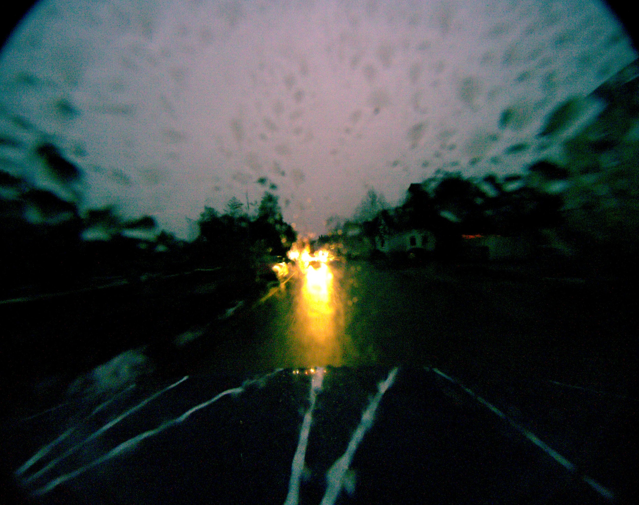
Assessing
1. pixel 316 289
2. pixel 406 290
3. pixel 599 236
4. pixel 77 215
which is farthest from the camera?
pixel 599 236

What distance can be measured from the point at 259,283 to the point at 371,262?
24883 millimetres

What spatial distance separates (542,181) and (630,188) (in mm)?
12338

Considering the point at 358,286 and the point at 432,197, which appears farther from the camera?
the point at 432,197

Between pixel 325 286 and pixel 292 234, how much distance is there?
35.7 m

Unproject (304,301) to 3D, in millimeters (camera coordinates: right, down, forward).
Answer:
(-568, 1615, 7762)

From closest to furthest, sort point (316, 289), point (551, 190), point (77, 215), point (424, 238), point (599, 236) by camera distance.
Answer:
1. point (77, 215)
2. point (316, 289)
3. point (599, 236)
4. point (551, 190)
5. point (424, 238)

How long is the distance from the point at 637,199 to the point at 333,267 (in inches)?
804

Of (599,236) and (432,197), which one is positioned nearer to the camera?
(599,236)

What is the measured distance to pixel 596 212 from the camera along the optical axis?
431 inches

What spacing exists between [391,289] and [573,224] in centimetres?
1267

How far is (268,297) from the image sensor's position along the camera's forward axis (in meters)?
8.66

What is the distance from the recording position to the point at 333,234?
3036 inches

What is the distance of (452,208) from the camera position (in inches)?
777

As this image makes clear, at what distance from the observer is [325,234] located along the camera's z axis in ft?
249

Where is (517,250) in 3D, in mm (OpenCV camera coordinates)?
(16632, -353, 18984)

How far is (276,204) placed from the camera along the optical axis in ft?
144

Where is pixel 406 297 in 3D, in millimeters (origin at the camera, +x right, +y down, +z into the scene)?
(3111, 1560, 8142)

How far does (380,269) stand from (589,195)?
1357 cm

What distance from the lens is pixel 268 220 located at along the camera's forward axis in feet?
139

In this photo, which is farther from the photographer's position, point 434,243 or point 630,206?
point 434,243

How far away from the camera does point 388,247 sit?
43.5 m

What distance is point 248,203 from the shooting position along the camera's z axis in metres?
20.4
